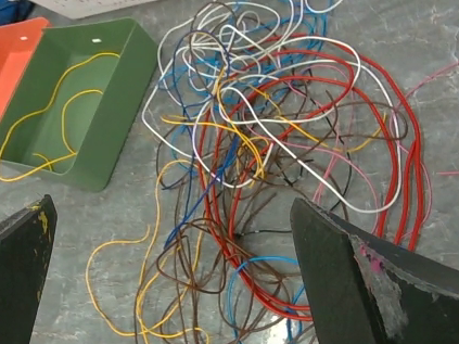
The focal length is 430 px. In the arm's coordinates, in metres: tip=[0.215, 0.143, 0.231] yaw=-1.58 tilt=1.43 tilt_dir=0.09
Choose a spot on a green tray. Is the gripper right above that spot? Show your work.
Green tray: at (99, 119)
Where the gripper would land: (336, 307)
Gap right in the picture: about -0.200 m
Gap up in the picture: about 0.206 m
Picture right, in the arm's axes = (cos(yaw), sin(yaw)) = (cos(-1.58), sin(-1.58)) = (-0.009, -1.000)
Picture up, in the arm's axes = (-sin(yaw), cos(yaw)) = (1.000, -0.009)
Move = gap right * picture right + gap up * picture up = -0.200 * (-0.009, -1.000) + 0.206 * (1.000, -0.009) = (0.208, 0.198) m
Goal = tip + move = (0.215, 0.143) + (0.208, 0.198) = (0.423, 0.341) m
Distance to move = sqrt(0.208^2 + 0.198^2) = 0.287 m
Lined up (within 0.02 m)? 0.287 >= 0.02, so no
